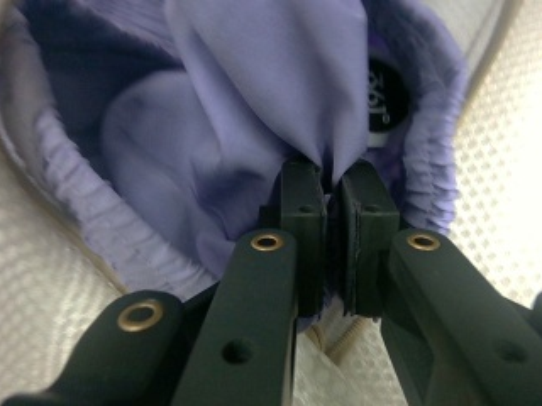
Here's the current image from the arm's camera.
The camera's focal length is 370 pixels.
**Question:** Report the depth value at the spot at pixel [383, 217]. (Unit: centimeters)
**Answer:** 6.1 cm.

**Question:** For the log: distance between the spot at pixel [253, 98] and the spot at pixel [341, 51] in centimeters?
**Answer:** 2.1 cm.

**Question:** Say which is more distant from the camera: the spot at pixel [341, 51] or the spot at pixel [519, 279].
**Answer:** The spot at pixel [519, 279].

**Question:** What's the depth to the purple garment at [265, 93] in centimeters?
**Answer:** 7.8 cm.

